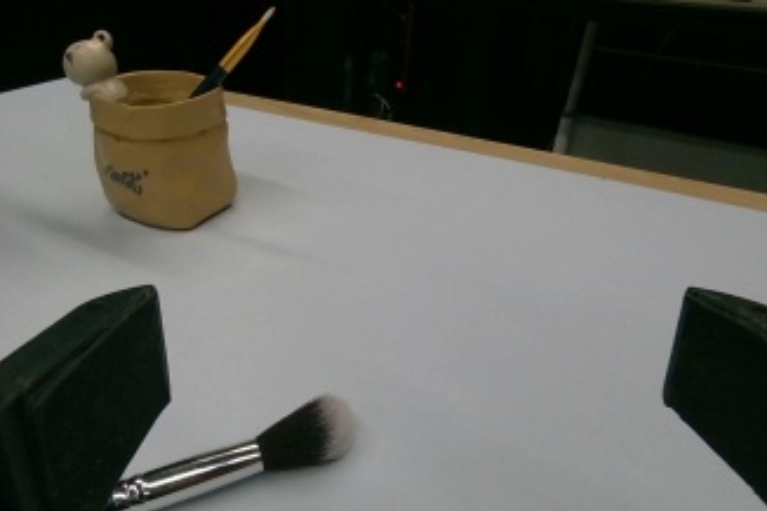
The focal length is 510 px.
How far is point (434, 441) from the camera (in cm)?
18.9
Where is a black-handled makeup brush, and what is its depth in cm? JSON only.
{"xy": [234, 460], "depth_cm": 16.6}
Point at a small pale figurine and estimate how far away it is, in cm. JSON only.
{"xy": [92, 62], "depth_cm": 27.4}
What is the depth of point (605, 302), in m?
0.262
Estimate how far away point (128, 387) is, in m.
0.077
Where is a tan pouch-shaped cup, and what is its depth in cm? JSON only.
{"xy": [163, 147], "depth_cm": 28.1}
